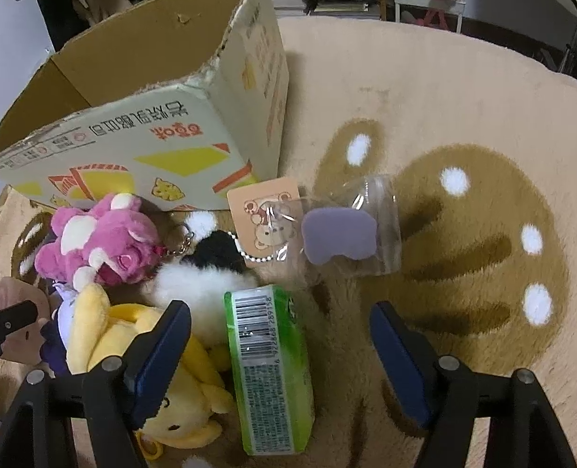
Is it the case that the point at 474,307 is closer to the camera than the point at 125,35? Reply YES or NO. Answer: YES.
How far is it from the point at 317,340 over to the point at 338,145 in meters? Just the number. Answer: 0.134
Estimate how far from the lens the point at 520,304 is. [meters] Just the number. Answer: 0.132
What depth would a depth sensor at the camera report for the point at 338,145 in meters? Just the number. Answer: 0.202
